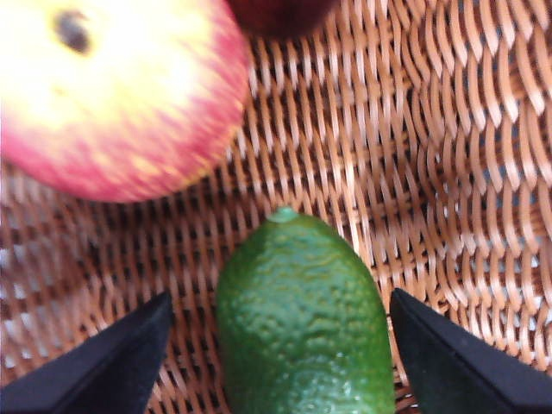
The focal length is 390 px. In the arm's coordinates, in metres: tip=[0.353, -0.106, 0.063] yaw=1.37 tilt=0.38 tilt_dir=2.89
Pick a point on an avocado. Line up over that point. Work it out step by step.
Avocado: pixel (302, 323)
Spot straight below the gripper: (285, 301)
Offset right in the image ≈ 0.003 m
Offset up in the image ≈ -0.001 m
Image right, in the arm's axes = (cos(yaw), sin(yaw)) = (cos(1.37), sin(1.37)) = (0.199, 0.980)
Image up, in the arm's axes = (-sin(yaw), cos(yaw)) = (-0.980, 0.199)
Move = offset right × image right + offset up × image up = 0.003 × (0.199, 0.980) + (-0.001) × (-0.980, 0.199) = (0.002, 0.003) m
Target = tip + move = (0.353, -0.106) + (0.002, 0.003) = (0.355, -0.103) m
Distance to move = √(0.002² + 0.003²) = 0.004 m
Lined up before the move (within 0.02 m)? 0.004 < 0.02, so yes
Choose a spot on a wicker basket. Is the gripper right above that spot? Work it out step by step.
Wicker basket: pixel (430, 173)
Spot straight below the gripper: (285, 301)
Offset right in the image ≈ 0.058 m
Offset up in the image ≈ 0.042 m
Image right, in the arm's axes = (cos(yaw), sin(yaw)) = (cos(1.37), sin(1.37)) = (0.199, 0.980)
Image up, in the arm's axes = (-sin(yaw), cos(yaw)) = (-0.980, 0.199)
Move = offset right × image right + offset up × image up = 0.058 × (0.199, 0.980) + 0.042 × (-0.980, 0.199) = (-0.030, 0.065) m
Target = tip + move = (0.353, -0.106) + (-0.030, 0.065) = (0.323, -0.041) m
Distance to move = √((-0.030)² + 0.065²) = 0.072 m
Lined up (within 0.02 m)? 0.072 ≥ 0.02, so no
